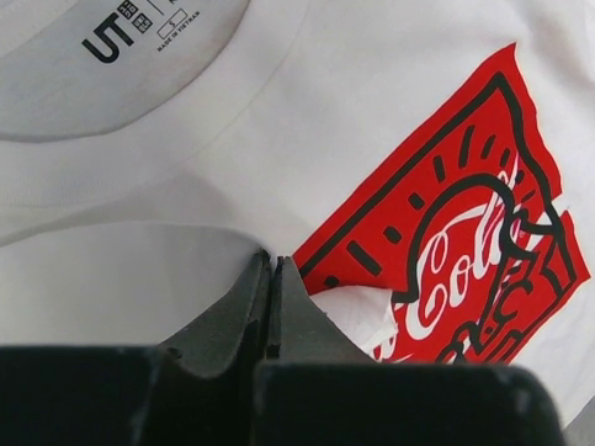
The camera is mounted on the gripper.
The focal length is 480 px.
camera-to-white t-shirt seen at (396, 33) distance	20.3 cm.
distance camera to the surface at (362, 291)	26.7 cm.
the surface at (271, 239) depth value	22.1 cm.
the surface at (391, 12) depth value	19.7 cm.
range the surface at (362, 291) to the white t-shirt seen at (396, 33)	13.4 cm.
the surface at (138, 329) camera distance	21.4 cm.
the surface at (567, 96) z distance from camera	27.9 cm.
